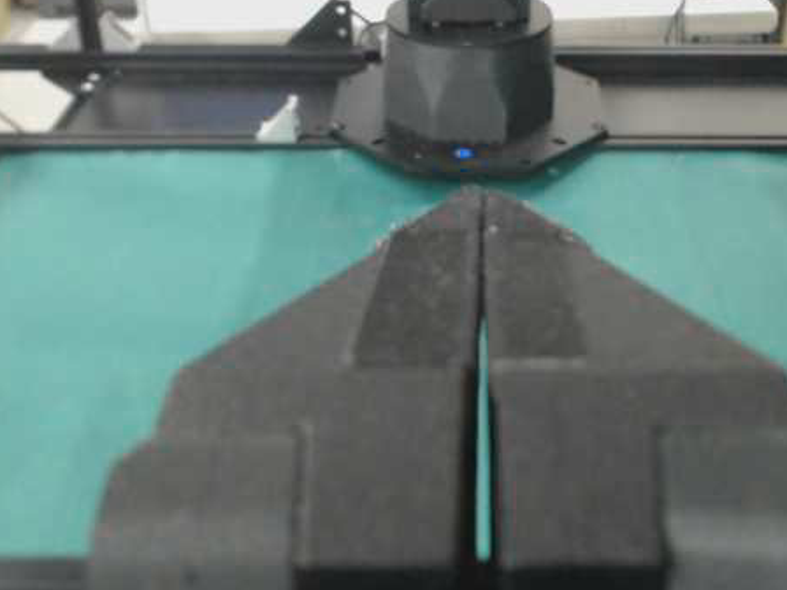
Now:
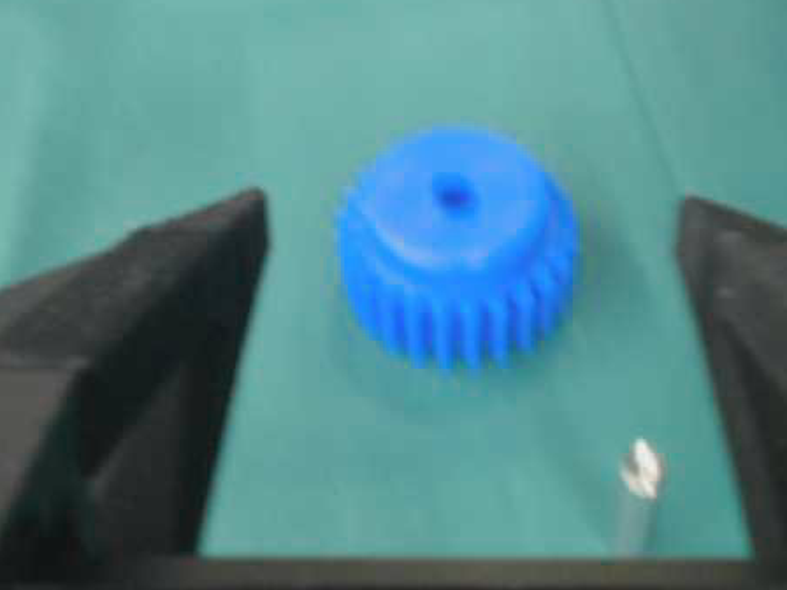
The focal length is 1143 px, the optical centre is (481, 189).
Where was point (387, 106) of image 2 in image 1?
hidden
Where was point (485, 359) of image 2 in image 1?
out of view
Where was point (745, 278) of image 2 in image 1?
on the gripper
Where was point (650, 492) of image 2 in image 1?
out of view
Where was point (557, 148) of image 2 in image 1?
hidden
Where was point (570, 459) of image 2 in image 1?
out of view
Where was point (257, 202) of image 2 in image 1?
on the gripper
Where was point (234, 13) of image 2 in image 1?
hidden
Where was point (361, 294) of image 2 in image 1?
out of view
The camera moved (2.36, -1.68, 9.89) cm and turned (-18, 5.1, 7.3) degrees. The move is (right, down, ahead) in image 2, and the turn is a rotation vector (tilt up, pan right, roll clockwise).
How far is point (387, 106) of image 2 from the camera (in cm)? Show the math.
In image 1: hidden, so can't triangulate
Estimated depth ≈ 45.2 cm
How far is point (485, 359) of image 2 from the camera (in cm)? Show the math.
In image 1: out of view, so can't triangulate
Estimated depth ≈ 37.1 cm
